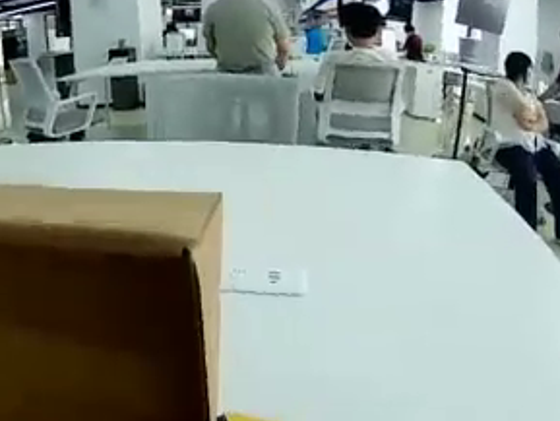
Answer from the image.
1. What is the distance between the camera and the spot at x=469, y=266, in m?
It's about 0.549 metres away.
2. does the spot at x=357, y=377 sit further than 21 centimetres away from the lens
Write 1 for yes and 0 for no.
1
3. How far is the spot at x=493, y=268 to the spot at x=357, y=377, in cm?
Around 31.9 centimetres.
